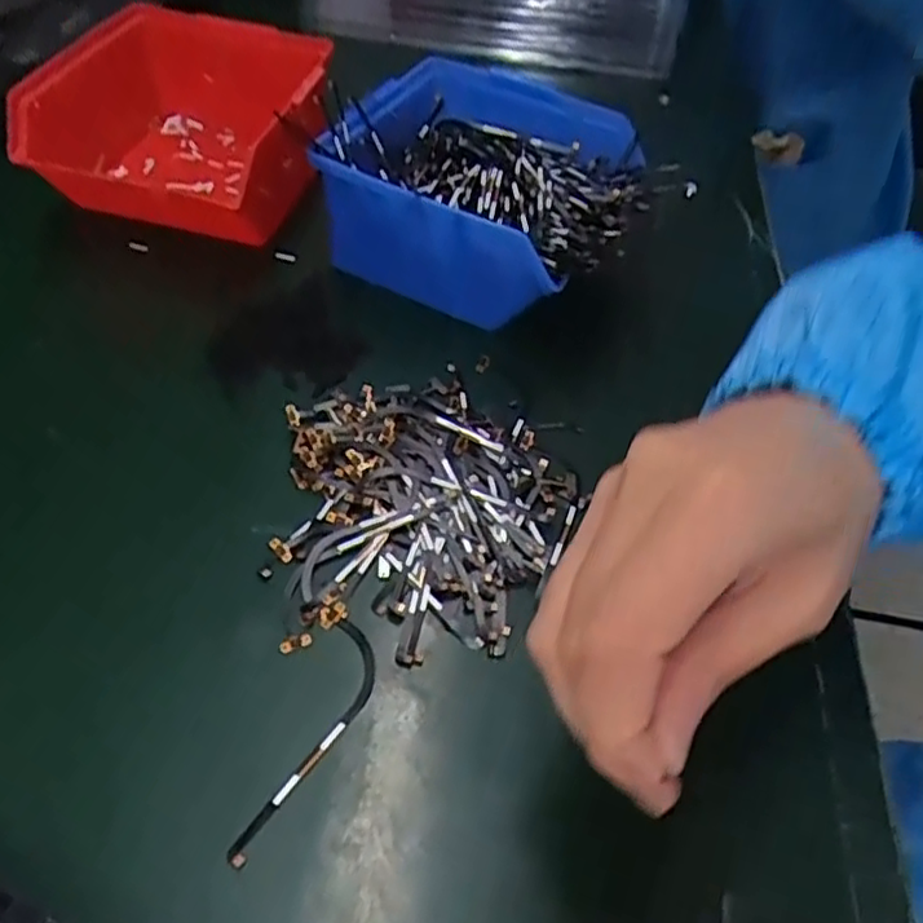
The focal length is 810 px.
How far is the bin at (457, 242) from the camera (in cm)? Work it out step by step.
Edges: (323, 181), (564, 282)
Physical size ≈ 13.1 cm
Apparent size = √((564 − 323)² + (282 − 181)²) = 261 px
Depth = focal length × physical size / apparent size = 810 × 13.1 / 261 = 40.7 cm
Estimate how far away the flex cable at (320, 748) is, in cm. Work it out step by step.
Edges: (357, 627), (240, 869)
Physical size ≈ 8.7 cm
Apparent size = √((357 − 240)² + (869 − 627)²) = 269 px
Depth = focal length × physical size / apparent size = 810 × 8.7 / 269 = 26.2 cm
